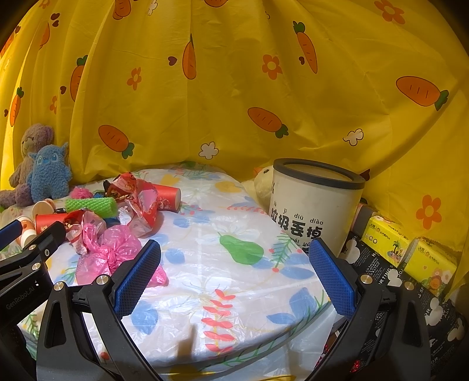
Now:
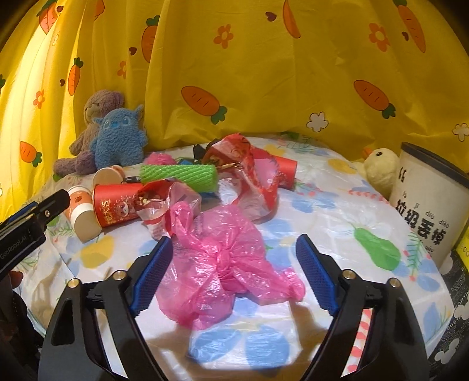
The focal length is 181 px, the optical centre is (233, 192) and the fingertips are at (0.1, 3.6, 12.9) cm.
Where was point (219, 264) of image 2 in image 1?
[108, 259]
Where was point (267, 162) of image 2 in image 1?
[151, 192]
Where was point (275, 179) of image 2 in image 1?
[153, 204]
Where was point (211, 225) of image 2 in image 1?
[107, 237]
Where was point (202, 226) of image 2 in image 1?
[103, 239]
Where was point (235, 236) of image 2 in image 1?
[120, 243]
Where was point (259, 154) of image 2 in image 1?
[146, 186]
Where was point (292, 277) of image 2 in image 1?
[160, 271]
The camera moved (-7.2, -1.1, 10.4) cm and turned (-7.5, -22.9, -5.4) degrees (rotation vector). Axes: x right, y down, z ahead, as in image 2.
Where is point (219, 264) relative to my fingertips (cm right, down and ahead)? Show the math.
Same point in image 1: (108, 259)
Lens distortion: too large to triangulate
Estimated depth ≈ 14.1 cm
Right of the camera ≈ -1.2 cm
Down from the camera ≈ 6.0 cm
From the fingertips = (right, down, depth) − fingertips = (-1.2, 6.0, 14.1) − (0.1, 3.6, 12.9) = (-1.3, 2.4, 1.2) cm
Would the fingertips close on that exact spot? no
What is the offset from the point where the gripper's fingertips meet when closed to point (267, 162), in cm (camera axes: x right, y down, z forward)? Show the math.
Same point in image 1: (151, 192)
Lens distortion: too large to triangulate
Estimated depth ≈ 25.7 cm
Right of the camera = (x − centre x) × depth ÷ focal length = (267 − 233) × 25.7 ÷ 181 = 4.8 cm
Down from the camera = (y − centre y) × depth ÷ focal length = (162 − 192) × 25.7 ÷ 181 = -4.3 cm
From the fingertips = (right, down, depth) − fingertips = (4.8, -4.3, 25.7) − (0.1, 3.6, 12.9) = (4.7, -7.9, 12.8) cm
Would the fingertips close on that exact spot? no
